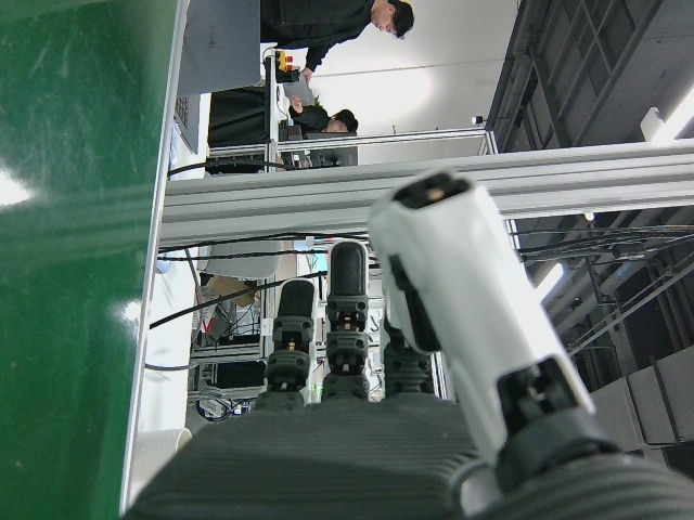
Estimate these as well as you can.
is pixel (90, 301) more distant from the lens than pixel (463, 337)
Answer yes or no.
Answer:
yes
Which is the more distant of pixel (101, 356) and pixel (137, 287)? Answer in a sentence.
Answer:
Pixel (137, 287), it's more distant.
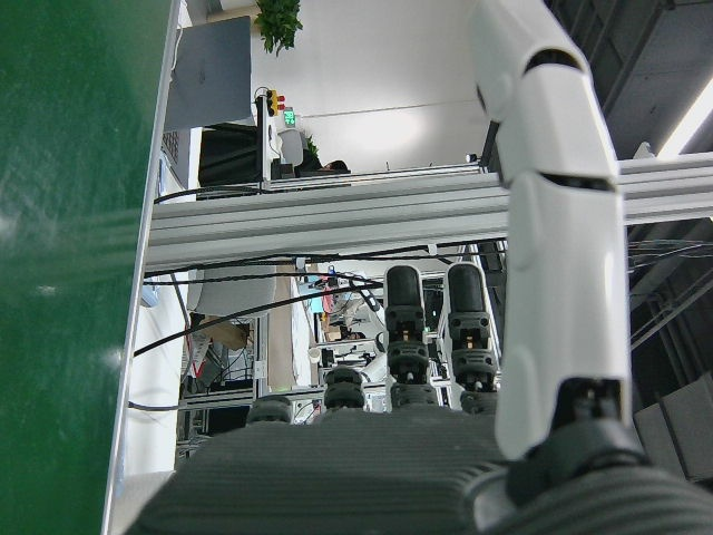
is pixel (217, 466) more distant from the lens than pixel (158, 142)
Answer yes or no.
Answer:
no
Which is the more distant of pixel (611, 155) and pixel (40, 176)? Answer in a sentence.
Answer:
Pixel (40, 176), it's more distant.
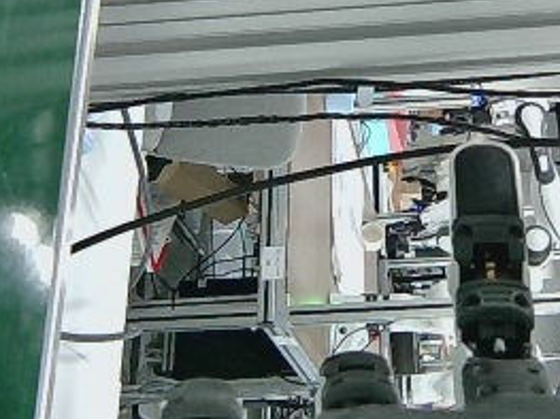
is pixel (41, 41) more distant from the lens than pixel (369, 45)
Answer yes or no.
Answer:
no
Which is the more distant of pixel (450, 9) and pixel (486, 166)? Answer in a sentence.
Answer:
Pixel (450, 9), it's more distant.
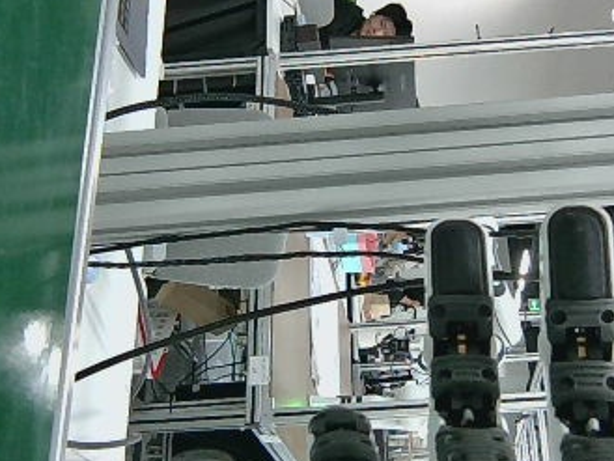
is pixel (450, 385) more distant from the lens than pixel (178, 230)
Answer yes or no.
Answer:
no
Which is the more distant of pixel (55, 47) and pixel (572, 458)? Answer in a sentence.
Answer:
Pixel (55, 47), it's more distant.
